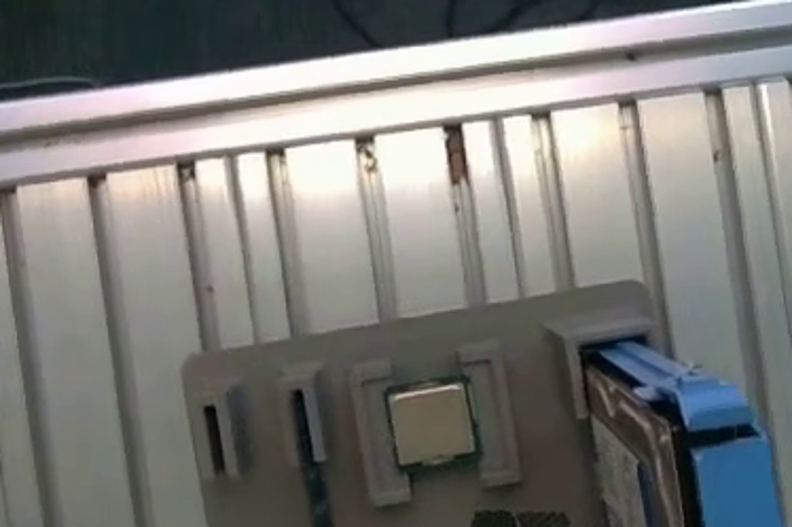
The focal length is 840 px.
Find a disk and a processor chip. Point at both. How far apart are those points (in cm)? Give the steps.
Disk: pixel (676, 466), depth ≈ 22.0 cm
Processor chip: pixel (428, 426), depth ≈ 35.3 cm
Difference across the image ≈ 7.3 cm
Depth difference = 35.3 − 22.0 = 13.3 cm
Total distance = √(difference across the image² + depth difference²) = √(7.3² + 13.3²) = 15.2 cm
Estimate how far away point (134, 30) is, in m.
1.204
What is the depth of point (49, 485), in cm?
36.7
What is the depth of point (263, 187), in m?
0.373
